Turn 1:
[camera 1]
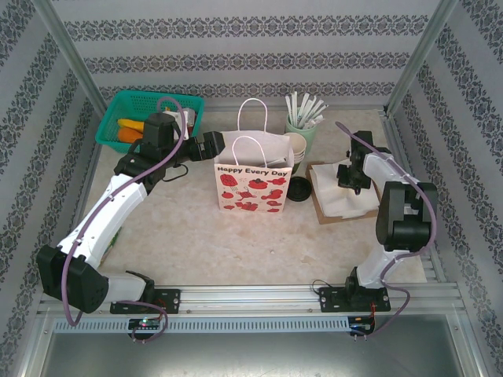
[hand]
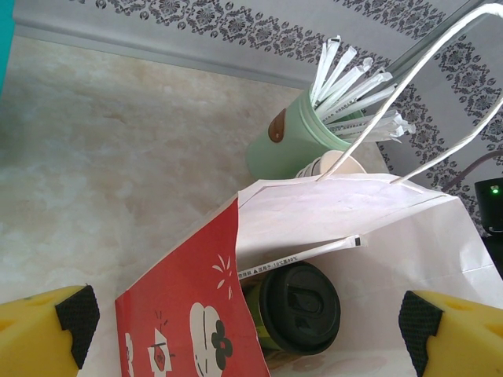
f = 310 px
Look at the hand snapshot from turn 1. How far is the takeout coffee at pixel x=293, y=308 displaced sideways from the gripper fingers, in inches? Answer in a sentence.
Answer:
The lateral move that lines the hand up with the takeout coffee at pixel x=293, y=308 is 1.6 inches right.
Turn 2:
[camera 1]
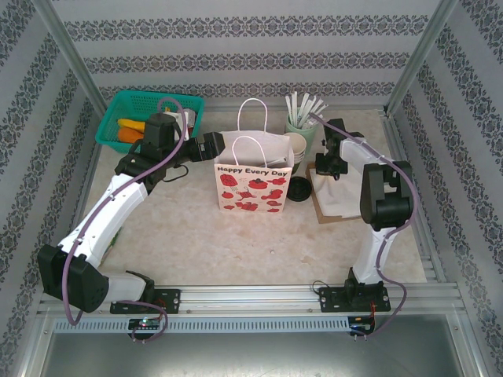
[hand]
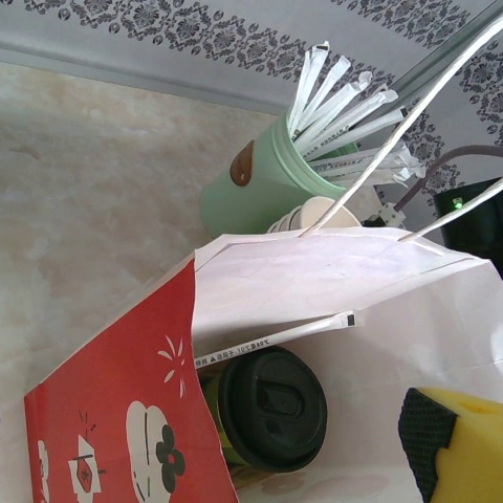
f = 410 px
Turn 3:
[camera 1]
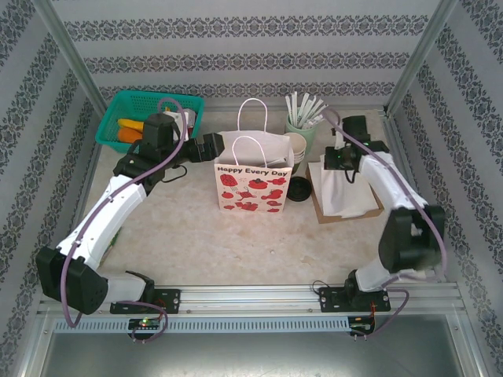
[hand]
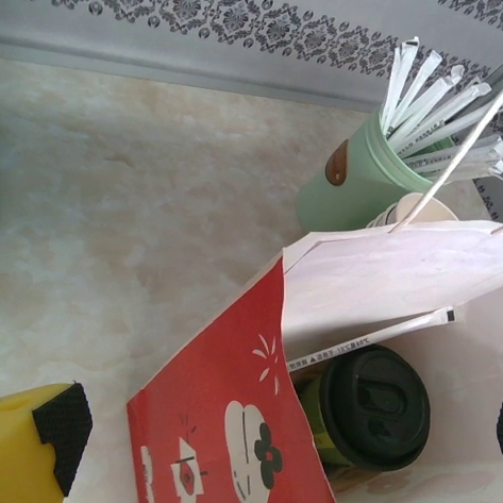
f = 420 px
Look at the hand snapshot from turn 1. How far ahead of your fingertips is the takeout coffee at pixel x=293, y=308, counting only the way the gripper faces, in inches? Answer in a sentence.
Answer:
Along the tool axis, the takeout coffee at pixel x=293, y=308 sits beyond the tool tip by 5.4 inches.
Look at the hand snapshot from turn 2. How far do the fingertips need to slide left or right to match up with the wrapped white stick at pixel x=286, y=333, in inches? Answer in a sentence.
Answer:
The lateral move that lines the hand up with the wrapped white stick at pixel x=286, y=333 is 2.6 inches right.
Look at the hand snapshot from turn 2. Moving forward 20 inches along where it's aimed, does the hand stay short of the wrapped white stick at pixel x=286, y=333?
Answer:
no
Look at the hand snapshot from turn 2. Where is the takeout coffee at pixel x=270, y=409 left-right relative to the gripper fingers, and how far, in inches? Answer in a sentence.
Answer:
The left-right offset of the takeout coffee at pixel x=270, y=409 with respect to the end effector is 2.0 inches right.
